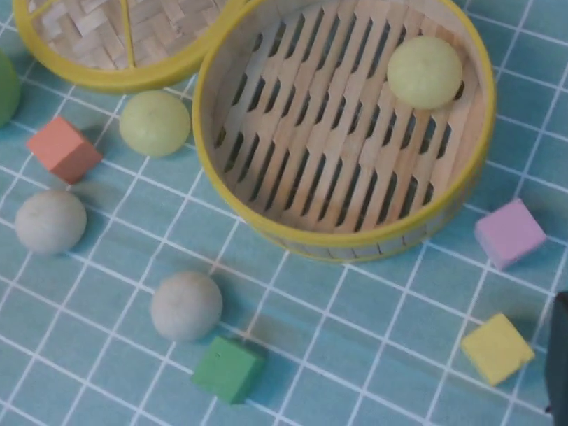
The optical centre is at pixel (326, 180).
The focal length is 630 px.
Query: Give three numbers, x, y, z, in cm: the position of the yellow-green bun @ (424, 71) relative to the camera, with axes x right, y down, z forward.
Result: (6.8, -7.7, 44.4)
